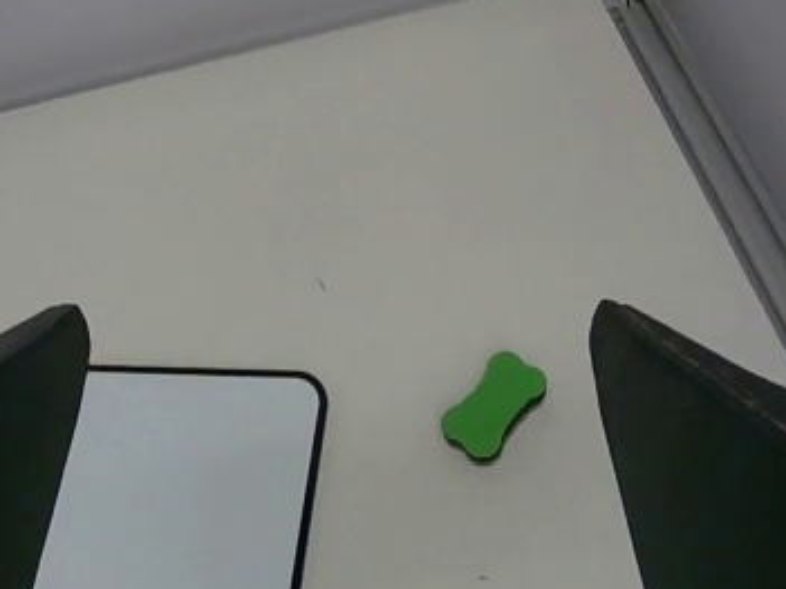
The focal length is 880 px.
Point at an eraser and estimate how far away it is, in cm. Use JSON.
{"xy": [493, 406], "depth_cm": 56.2}
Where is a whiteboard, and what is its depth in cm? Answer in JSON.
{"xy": [184, 543], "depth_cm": 55.5}
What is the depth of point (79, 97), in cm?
86.5
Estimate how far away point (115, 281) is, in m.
0.70
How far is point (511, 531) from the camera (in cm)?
52.0
